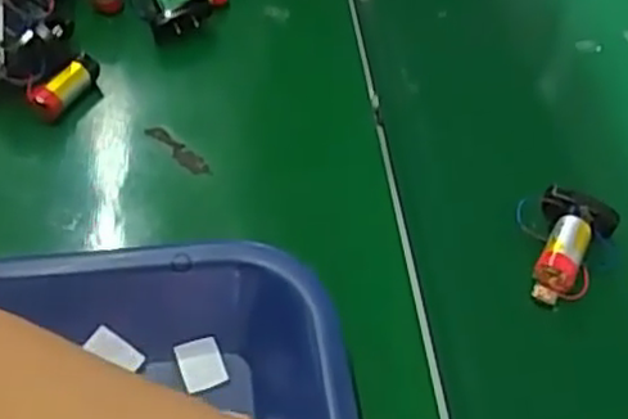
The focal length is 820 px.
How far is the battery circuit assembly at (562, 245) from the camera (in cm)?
34.8
